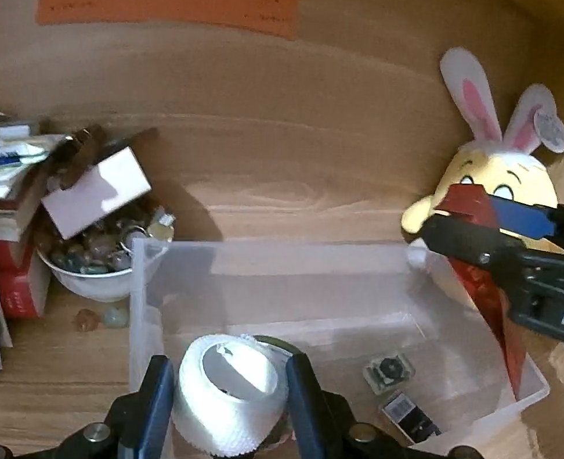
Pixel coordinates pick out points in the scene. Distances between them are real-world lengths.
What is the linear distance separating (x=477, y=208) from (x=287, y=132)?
19.7 centimetres

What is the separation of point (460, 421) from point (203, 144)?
315mm

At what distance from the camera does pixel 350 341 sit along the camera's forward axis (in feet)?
0.920

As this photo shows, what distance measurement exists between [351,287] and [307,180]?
0.123 meters

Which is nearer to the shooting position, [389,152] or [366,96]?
[366,96]

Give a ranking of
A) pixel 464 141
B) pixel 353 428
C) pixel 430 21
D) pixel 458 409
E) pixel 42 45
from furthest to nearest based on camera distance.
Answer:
pixel 464 141 → pixel 430 21 → pixel 458 409 → pixel 42 45 → pixel 353 428

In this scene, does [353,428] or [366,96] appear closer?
[353,428]

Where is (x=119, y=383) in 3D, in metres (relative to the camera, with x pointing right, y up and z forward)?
(-0.105, -0.099, 0.200)

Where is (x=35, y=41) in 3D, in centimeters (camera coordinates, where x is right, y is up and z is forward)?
(-18.0, 15.5, 19.9)

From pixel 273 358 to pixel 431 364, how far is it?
0.724 ft

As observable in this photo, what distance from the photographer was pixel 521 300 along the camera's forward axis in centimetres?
10.6

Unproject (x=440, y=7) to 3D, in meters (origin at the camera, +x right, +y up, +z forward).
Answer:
(0.172, 0.234, 0.293)

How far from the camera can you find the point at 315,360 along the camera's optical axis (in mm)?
255

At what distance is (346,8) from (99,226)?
0.910 ft

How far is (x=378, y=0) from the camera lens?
0.276 meters

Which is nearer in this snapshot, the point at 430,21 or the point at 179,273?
the point at 179,273

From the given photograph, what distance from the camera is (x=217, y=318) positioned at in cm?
25.9

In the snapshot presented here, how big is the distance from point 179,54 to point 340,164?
0.189 meters

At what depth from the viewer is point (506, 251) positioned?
12.9cm

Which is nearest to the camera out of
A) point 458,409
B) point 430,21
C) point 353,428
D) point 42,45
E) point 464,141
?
point 353,428

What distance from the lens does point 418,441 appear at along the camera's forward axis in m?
0.197

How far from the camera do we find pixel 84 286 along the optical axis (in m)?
0.215

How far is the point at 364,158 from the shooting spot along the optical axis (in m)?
0.365
